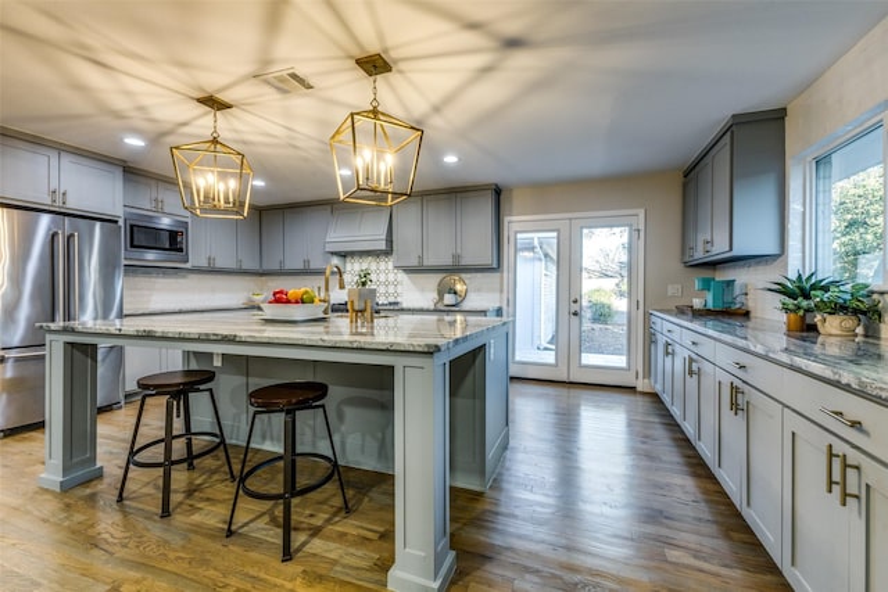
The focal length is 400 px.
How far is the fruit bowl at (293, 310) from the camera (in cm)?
231.6
